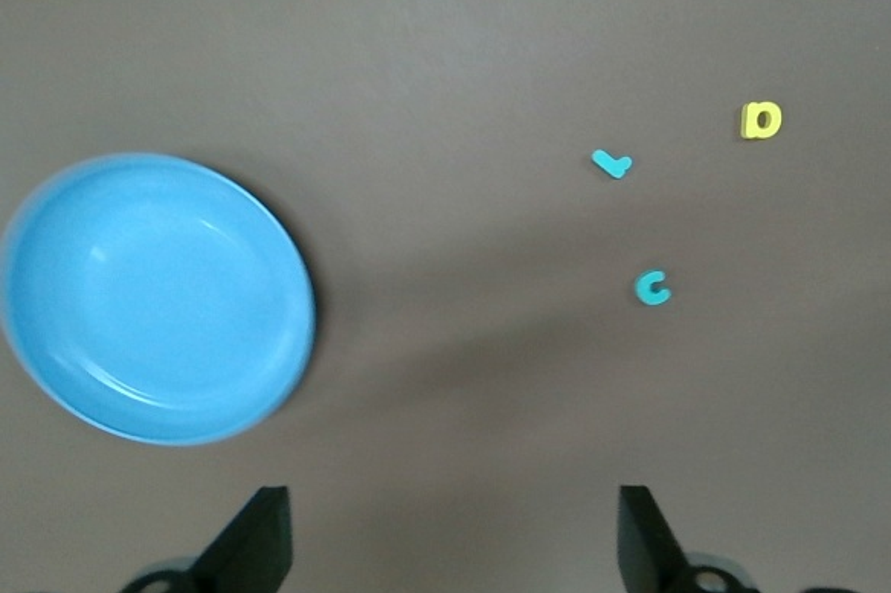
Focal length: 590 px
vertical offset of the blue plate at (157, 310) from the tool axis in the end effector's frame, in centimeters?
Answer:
1.8 centimeters up
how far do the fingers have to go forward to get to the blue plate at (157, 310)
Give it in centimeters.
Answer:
24.5 centimeters
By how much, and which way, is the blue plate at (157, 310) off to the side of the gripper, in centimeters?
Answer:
22.2 centimeters to the left
